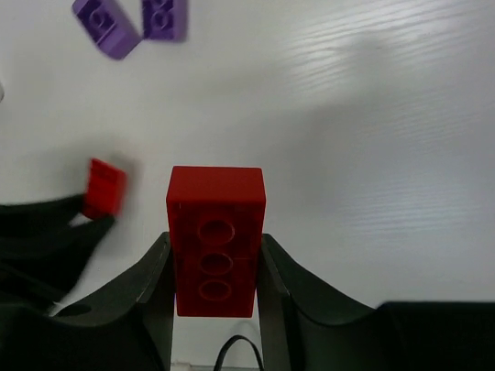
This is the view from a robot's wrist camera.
### If we keep only the pixel columns to the right of the curved purple plastic brick at <98, 11>'s center, is the glossy red rectangular brick at <215, 205>'s center kept?
yes

### Suppose the image is a map with north at the bottom. Is the glossy red rectangular brick at <215, 205> north of the curved purple plastic brick at <98, 11>?
yes

### A point one quarter of the way from the curved purple plastic brick at <98, 11> toward the glossy red rectangular brick at <215, 205> lies on which side of the curved purple plastic brick at <98, 11>, left or right?
right

